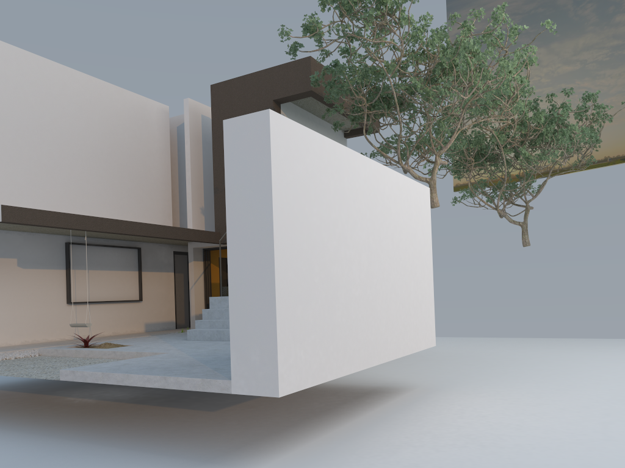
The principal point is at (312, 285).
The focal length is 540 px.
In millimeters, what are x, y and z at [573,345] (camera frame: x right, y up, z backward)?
(6344, -1485, -13102)

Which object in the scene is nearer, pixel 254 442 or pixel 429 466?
pixel 429 466

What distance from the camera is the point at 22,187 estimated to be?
10494 millimetres

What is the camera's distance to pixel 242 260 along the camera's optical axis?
14.9ft

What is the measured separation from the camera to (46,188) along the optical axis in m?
10.9

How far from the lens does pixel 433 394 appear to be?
7577 millimetres

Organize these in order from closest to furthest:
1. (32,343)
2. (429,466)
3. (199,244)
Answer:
(429,466) < (32,343) < (199,244)

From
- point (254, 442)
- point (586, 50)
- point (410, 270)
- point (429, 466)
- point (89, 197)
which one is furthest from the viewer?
point (586, 50)

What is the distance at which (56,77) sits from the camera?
442 inches

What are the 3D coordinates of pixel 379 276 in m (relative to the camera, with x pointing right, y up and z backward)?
(0.78, 0.10, -6.27)

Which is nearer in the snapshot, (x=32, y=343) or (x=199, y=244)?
(x=32, y=343)

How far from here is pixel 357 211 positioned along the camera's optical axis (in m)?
5.82

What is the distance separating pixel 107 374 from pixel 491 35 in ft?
25.8

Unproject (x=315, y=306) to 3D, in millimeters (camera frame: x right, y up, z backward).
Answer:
(25, -196, -4934)

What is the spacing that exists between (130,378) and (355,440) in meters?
2.29

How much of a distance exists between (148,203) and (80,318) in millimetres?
3379

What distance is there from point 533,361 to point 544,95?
13201 mm

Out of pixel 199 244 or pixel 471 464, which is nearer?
pixel 471 464

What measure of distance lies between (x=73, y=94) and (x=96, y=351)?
654cm

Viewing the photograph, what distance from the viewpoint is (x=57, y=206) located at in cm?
1112

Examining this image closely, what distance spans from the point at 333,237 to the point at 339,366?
1273 mm

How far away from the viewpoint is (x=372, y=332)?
19.8 ft

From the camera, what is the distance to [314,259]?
4.95 metres
